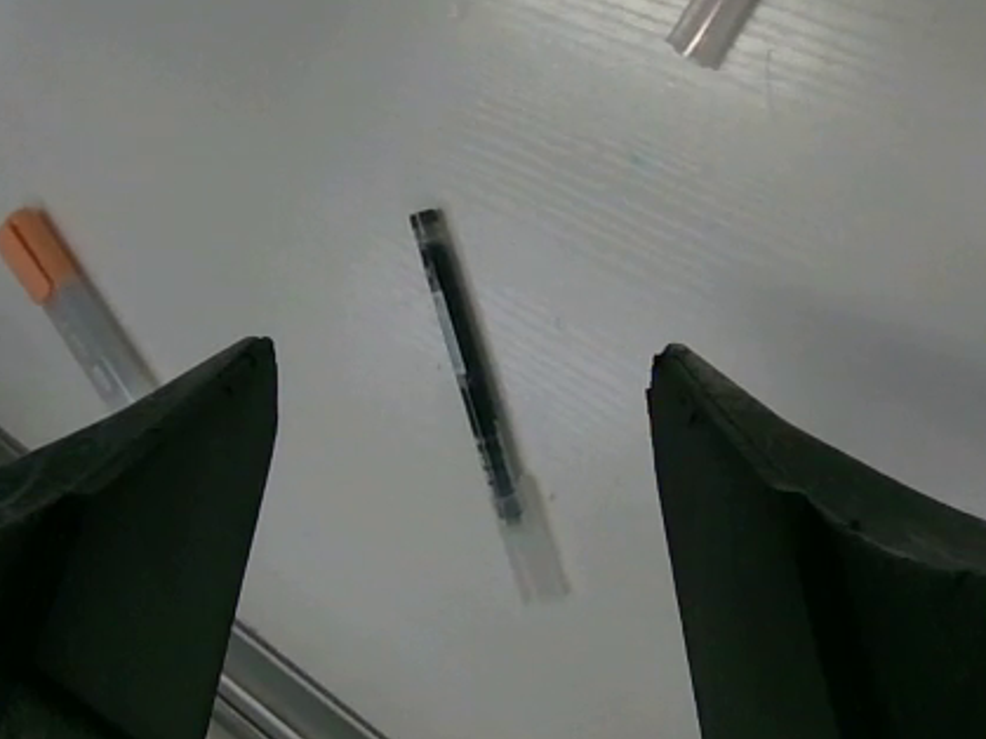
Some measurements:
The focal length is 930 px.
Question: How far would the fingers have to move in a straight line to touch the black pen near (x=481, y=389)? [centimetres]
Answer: 17 cm.

